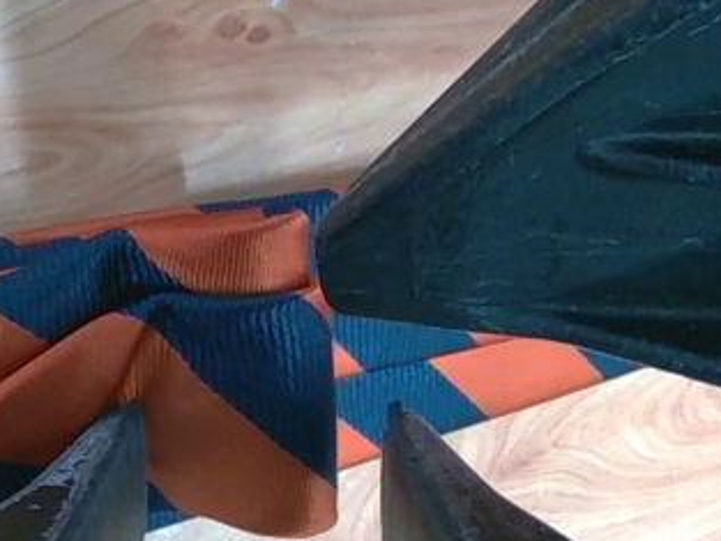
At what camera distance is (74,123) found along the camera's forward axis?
0.15 m

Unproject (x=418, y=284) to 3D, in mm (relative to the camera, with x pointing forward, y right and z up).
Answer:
(113, 6, -2)

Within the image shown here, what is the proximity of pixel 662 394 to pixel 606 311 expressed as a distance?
0.14 metres

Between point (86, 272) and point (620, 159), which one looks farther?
point (86, 272)

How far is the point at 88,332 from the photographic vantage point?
5.05 inches

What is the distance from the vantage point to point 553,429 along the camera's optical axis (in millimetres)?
223

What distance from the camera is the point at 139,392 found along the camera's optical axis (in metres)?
0.13

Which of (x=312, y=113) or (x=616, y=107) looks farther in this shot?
(x=312, y=113)

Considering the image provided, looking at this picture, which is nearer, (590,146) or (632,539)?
(590,146)

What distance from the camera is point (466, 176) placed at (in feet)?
0.34

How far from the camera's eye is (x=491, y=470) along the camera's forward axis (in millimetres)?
214

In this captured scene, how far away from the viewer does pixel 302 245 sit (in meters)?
0.14

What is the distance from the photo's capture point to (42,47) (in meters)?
0.15

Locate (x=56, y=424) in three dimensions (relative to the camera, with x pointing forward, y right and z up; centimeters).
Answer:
(12.6, -4.0, -2.0)

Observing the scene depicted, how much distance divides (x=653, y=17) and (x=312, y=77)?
3.77 inches

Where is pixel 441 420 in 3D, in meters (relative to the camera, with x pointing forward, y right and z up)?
(0.199, 0.016, -0.030)

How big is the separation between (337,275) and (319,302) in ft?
0.08

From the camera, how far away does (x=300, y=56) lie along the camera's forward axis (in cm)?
17.4

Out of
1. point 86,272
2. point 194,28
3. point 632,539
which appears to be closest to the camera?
point 86,272

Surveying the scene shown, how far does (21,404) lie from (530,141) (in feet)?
0.23

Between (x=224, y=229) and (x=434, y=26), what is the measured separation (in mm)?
72

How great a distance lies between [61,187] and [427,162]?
0.245ft

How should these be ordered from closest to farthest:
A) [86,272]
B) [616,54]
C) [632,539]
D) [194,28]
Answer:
[616,54] → [86,272] → [194,28] → [632,539]
